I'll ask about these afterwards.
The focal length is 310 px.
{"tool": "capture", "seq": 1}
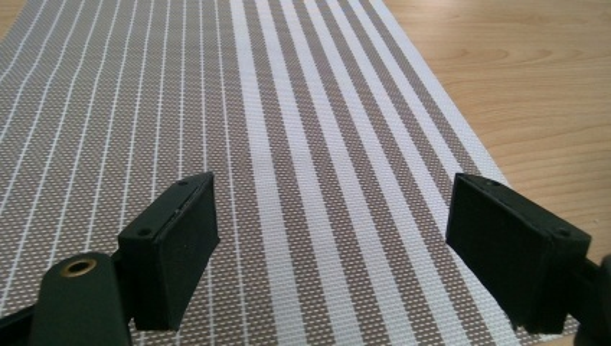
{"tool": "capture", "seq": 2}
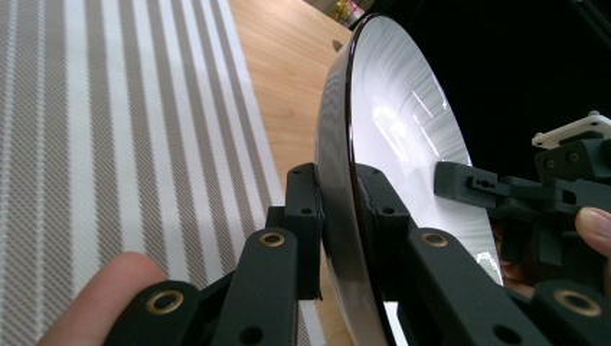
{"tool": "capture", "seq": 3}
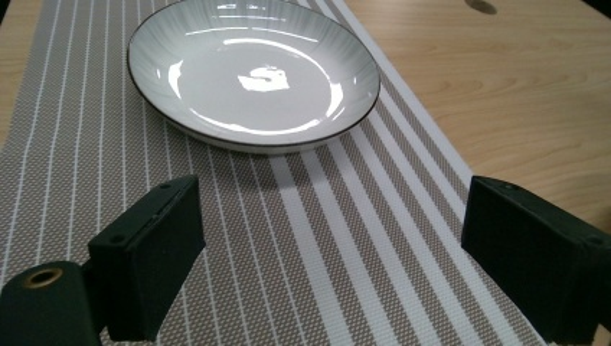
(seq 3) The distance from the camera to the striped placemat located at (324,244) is 182 mm.
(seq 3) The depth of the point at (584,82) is 366 mm.
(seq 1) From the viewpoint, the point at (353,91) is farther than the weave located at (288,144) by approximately 37 mm.
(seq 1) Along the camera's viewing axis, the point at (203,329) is 122 mm out.
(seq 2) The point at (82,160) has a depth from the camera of 175 mm.
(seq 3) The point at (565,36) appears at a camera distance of 436 mm.
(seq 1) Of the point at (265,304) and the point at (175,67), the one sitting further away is the point at (175,67).
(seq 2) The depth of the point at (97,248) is 161 mm.
